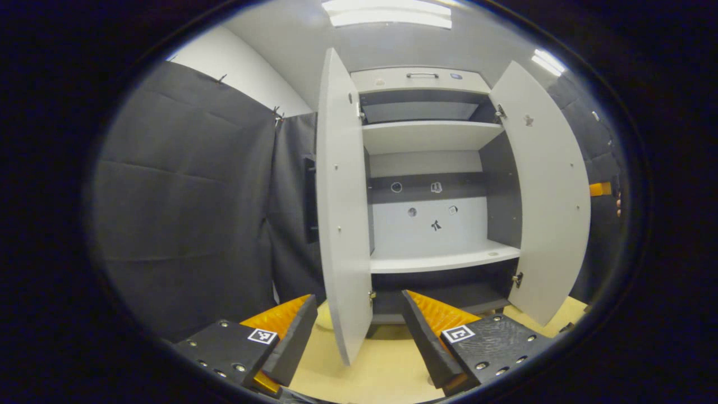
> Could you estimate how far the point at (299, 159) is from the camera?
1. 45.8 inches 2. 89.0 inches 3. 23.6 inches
1
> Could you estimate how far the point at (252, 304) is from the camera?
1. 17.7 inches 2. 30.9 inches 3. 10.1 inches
2
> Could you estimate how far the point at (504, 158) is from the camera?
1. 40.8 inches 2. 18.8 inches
2
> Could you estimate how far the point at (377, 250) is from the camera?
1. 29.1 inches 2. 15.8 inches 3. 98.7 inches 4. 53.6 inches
1
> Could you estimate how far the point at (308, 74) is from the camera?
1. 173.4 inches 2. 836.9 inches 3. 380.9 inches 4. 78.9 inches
4
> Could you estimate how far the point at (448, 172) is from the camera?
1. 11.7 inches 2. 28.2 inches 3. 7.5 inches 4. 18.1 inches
2
